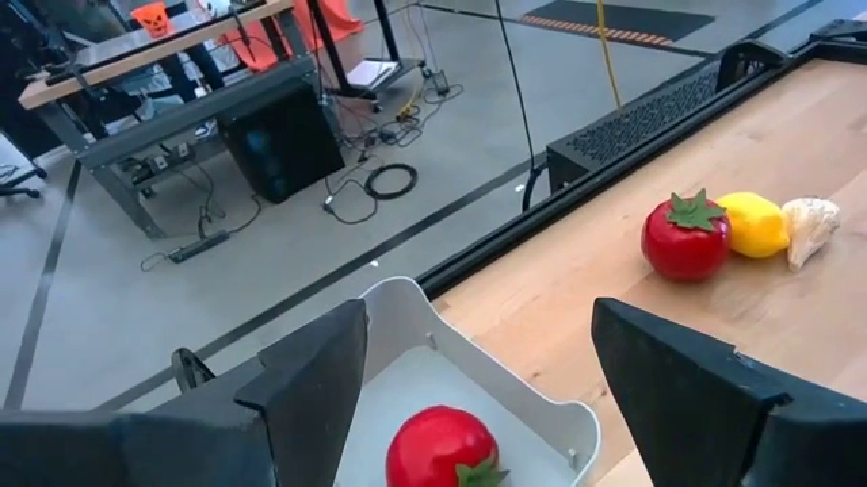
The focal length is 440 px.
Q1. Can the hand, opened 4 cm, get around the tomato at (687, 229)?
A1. no

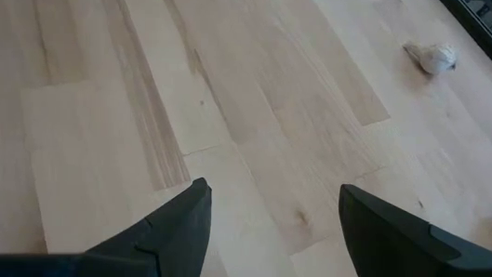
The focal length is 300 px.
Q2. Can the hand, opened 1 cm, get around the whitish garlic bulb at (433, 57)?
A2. no

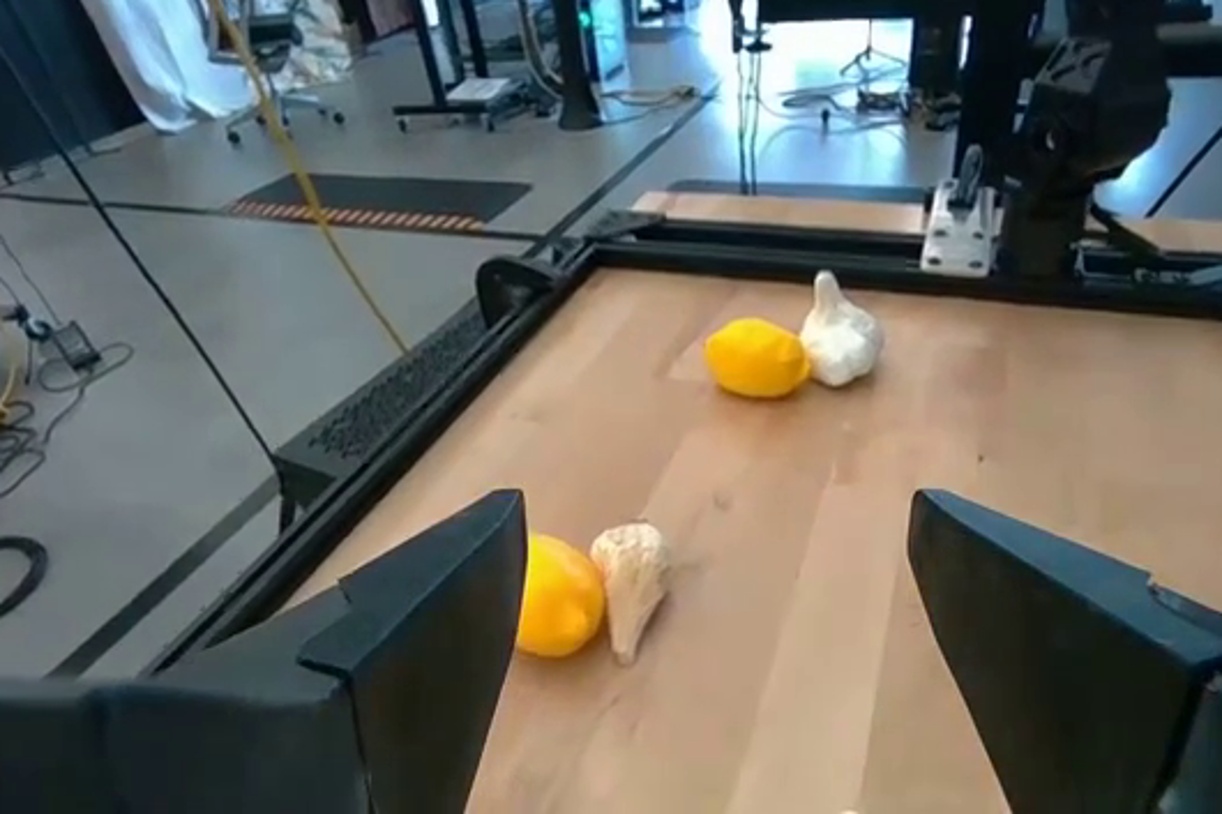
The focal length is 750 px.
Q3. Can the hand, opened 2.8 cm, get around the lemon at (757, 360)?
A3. no

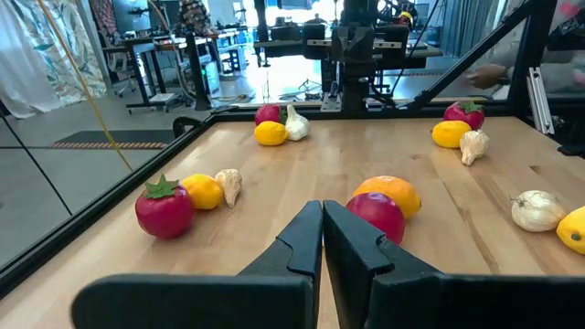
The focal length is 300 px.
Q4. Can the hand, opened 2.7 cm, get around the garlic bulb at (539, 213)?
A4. no

